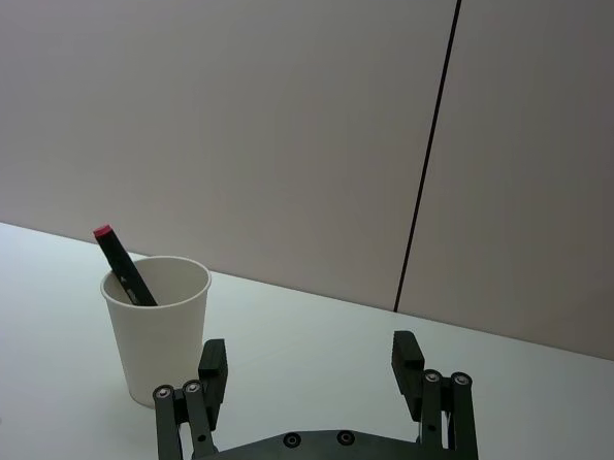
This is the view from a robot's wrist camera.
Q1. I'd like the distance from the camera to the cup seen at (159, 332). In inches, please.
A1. 12.2 inches

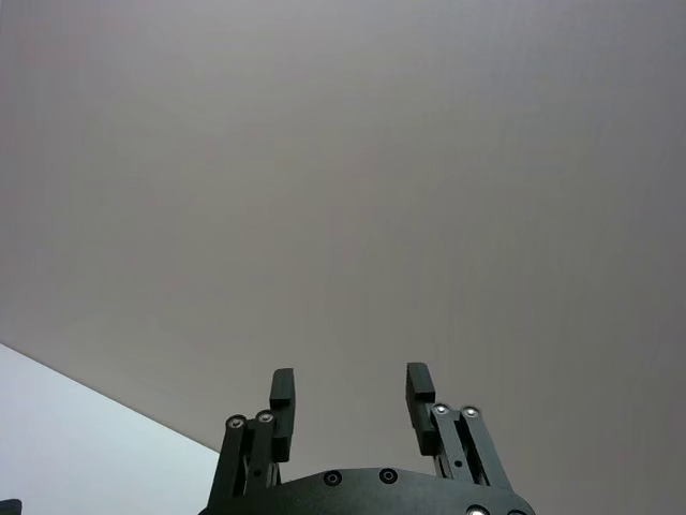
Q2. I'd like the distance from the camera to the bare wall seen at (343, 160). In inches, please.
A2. 16.1 inches

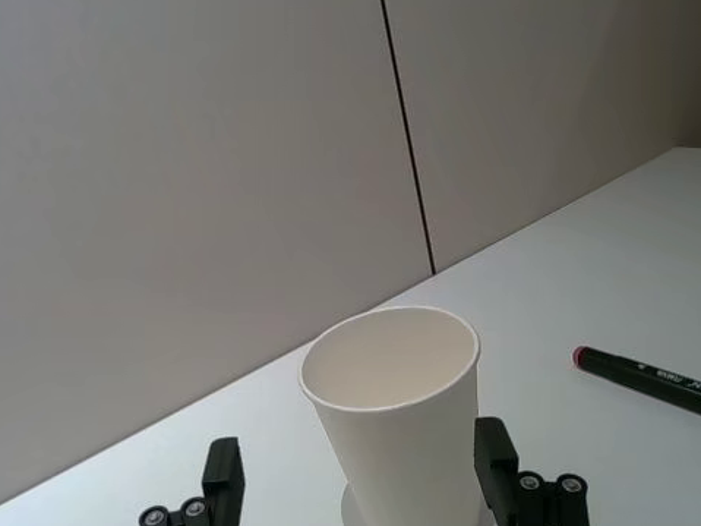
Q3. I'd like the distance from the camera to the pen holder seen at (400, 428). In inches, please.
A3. 9.8 inches

